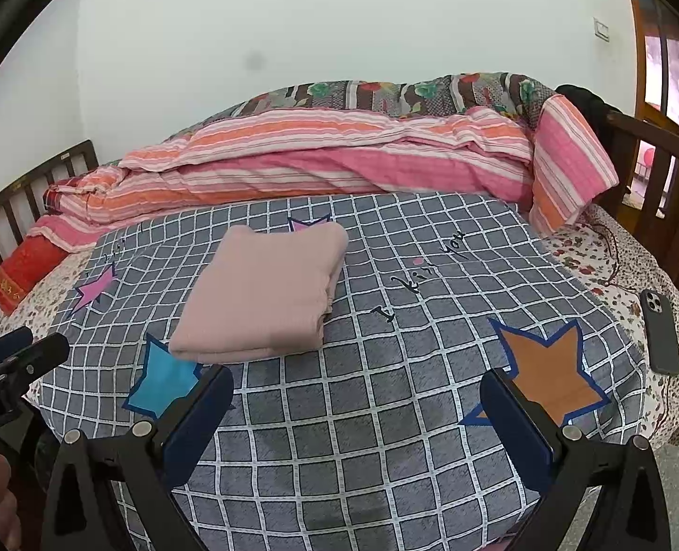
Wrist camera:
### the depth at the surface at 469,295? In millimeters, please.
About 341 mm.

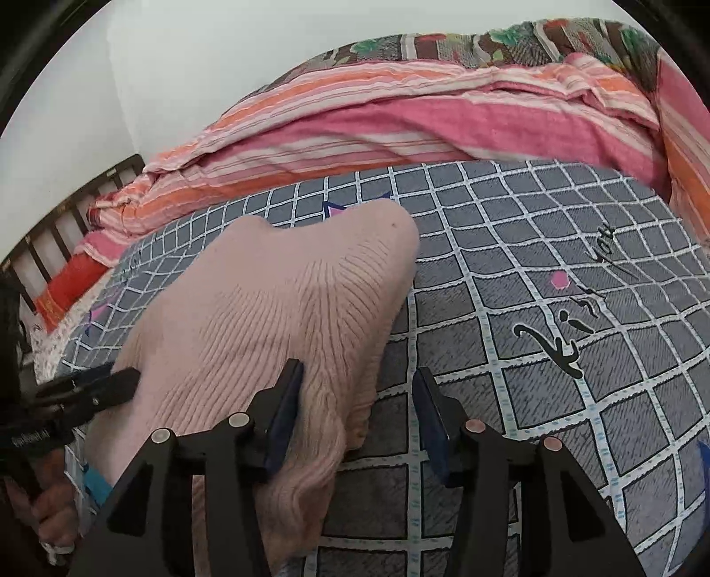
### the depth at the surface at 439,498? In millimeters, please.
About 80 mm.

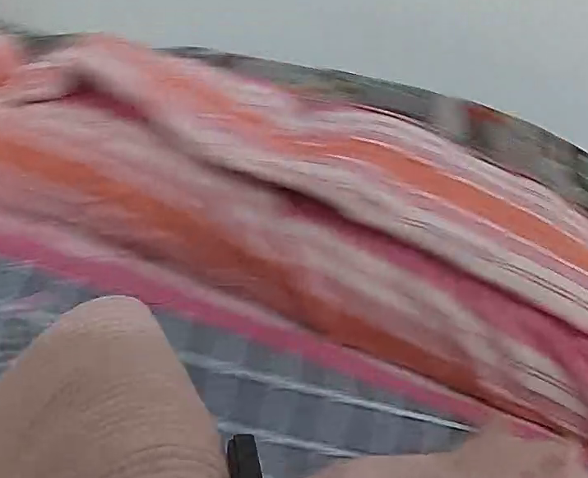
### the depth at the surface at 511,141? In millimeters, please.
About 531 mm.

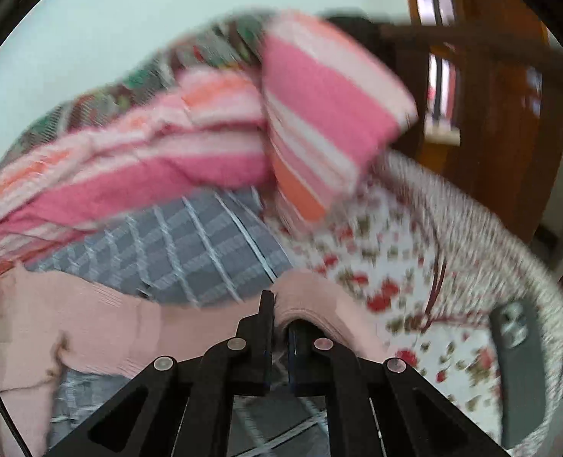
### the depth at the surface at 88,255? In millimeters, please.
About 260 mm.

